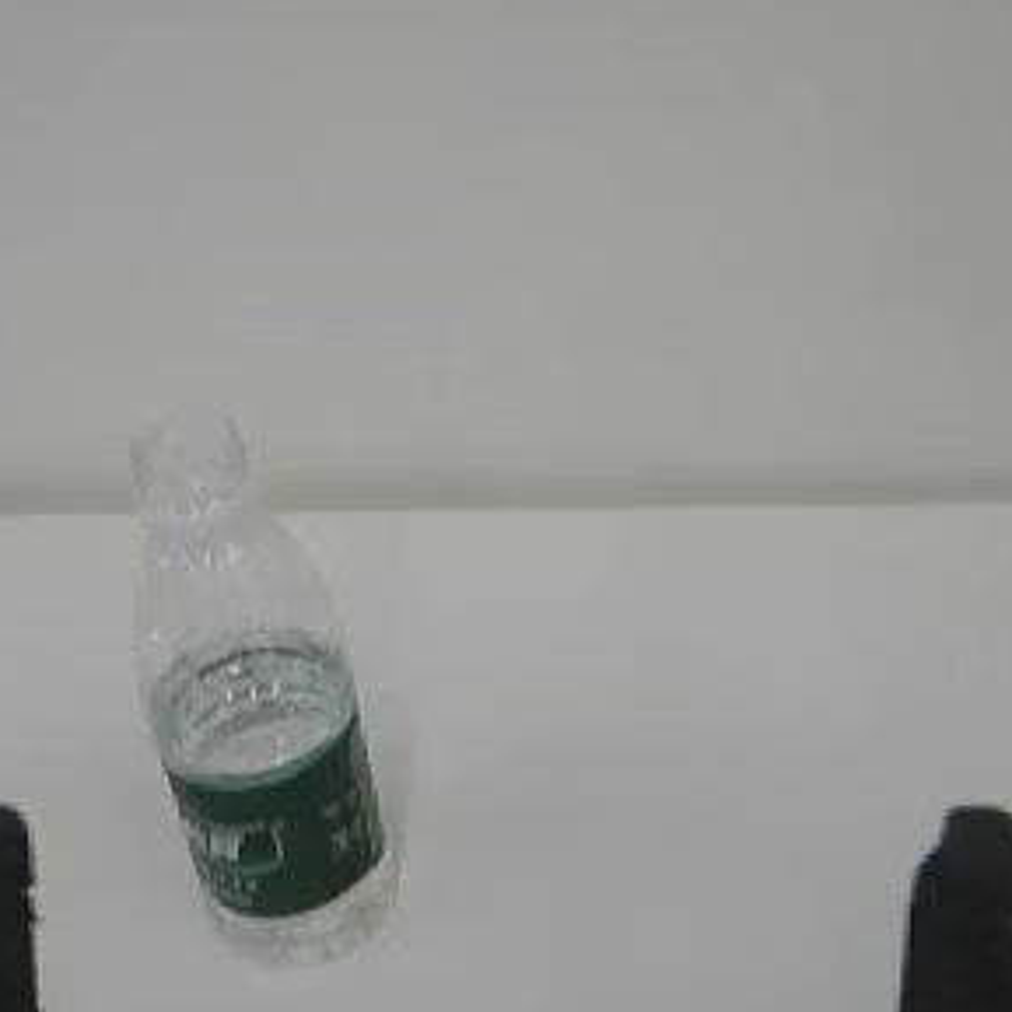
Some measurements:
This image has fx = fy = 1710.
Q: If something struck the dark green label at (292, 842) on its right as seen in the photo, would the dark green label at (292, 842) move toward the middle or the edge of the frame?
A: the edge
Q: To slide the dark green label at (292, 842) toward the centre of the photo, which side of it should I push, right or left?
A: left
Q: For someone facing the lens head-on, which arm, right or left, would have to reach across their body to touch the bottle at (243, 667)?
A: left
